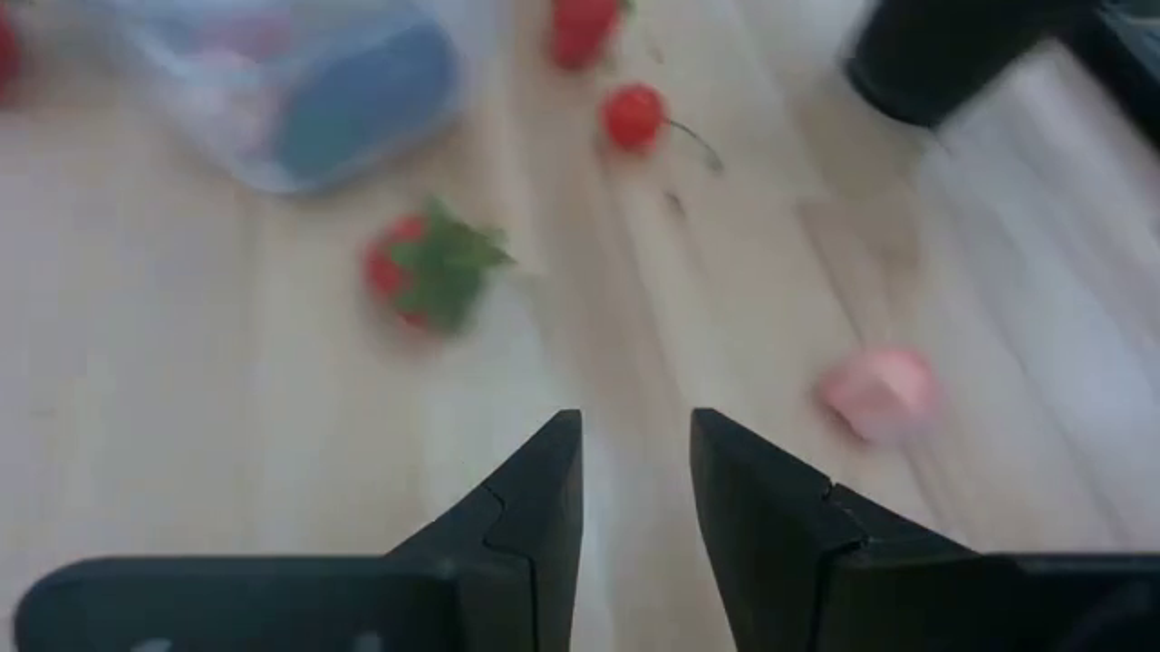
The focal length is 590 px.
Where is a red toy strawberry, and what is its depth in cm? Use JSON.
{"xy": [432, 256], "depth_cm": 16.1}
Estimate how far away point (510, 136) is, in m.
0.225
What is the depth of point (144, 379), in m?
0.156
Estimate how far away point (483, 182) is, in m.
0.212
